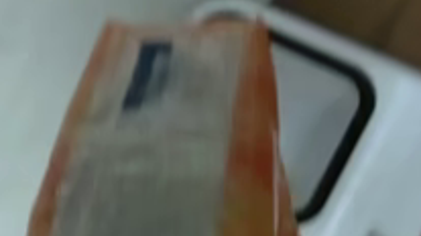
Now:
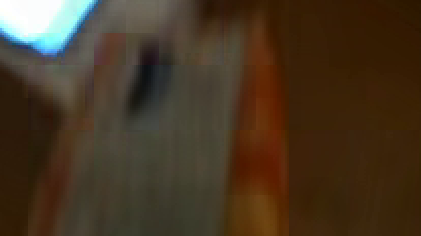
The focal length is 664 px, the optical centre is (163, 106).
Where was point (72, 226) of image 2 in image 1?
on the gripper
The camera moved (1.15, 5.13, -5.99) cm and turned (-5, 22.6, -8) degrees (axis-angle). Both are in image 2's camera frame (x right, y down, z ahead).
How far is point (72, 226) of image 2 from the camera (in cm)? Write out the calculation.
In image 1: it moves with the camera, so can't triangulate
Depth ≈ 7.0 cm
